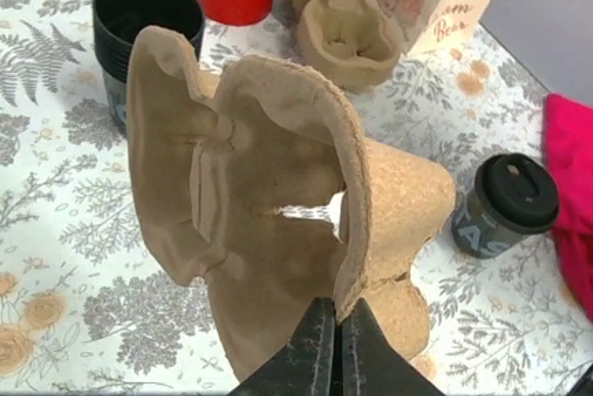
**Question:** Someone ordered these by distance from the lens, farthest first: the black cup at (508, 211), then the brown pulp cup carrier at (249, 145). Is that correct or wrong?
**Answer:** Correct.

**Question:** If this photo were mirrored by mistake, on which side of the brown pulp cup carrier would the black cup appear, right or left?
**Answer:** Left.

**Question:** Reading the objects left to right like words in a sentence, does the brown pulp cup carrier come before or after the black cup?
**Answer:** Before.

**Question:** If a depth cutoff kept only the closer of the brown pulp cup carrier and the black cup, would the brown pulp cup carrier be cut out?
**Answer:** No.

